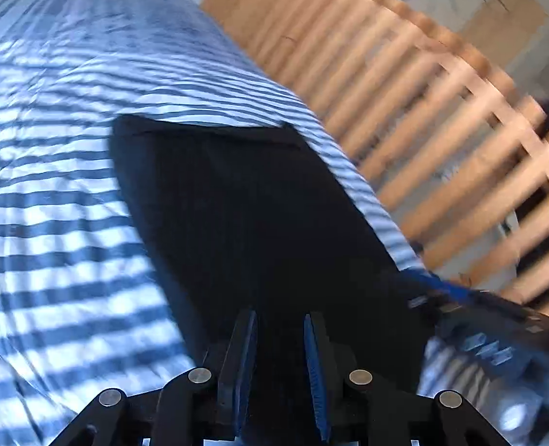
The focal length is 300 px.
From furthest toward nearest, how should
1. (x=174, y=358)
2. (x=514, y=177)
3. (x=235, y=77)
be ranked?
(x=235, y=77) → (x=514, y=177) → (x=174, y=358)

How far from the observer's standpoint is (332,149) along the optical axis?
44.5 cm

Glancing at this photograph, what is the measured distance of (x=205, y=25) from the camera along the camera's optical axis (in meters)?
0.67

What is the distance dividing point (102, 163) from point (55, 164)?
0.04m

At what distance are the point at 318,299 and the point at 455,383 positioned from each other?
0.684 ft

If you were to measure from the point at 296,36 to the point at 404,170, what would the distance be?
378mm

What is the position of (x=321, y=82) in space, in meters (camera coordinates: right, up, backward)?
(0.086, 0.262, -0.514)

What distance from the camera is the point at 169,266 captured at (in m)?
0.18

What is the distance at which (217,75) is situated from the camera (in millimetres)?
430

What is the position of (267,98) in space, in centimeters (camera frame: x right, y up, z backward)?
(-1.2, 19.9, -45.4)

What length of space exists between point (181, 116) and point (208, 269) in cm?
18.5

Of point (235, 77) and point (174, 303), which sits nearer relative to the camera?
point (174, 303)

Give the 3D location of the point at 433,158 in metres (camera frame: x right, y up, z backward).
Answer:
(0.223, 0.094, -0.377)

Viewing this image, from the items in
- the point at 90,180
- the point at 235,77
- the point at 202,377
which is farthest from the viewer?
the point at 235,77

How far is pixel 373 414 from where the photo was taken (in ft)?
0.19

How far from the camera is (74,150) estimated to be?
0.19 meters

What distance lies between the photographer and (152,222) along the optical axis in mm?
191

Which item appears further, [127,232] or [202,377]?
[127,232]

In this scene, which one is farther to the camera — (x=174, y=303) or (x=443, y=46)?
(x=443, y=46)

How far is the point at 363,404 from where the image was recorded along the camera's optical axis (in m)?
0.07

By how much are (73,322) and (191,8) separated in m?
1.01

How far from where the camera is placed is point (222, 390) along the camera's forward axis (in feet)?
0.23

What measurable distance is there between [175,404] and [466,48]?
0.49 meters
